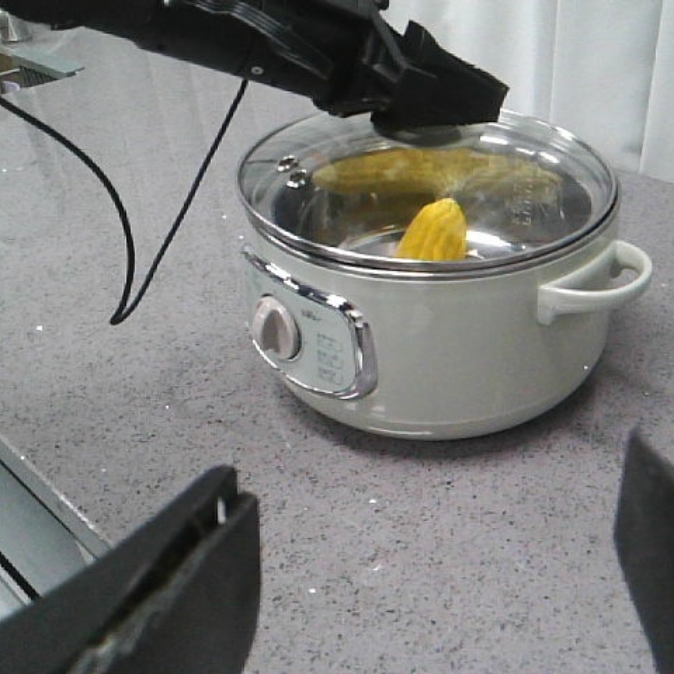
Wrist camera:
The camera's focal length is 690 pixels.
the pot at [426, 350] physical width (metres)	0.233
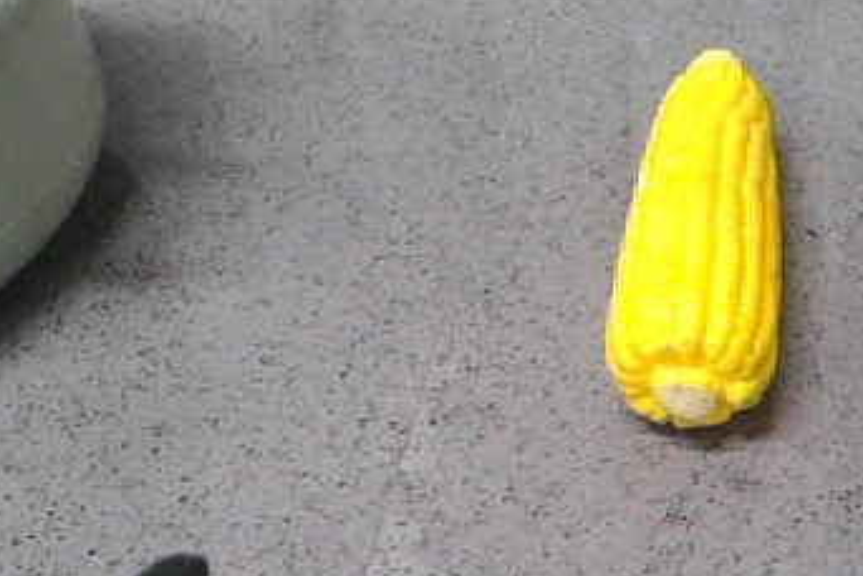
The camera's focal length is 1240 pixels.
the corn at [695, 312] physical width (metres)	0.049
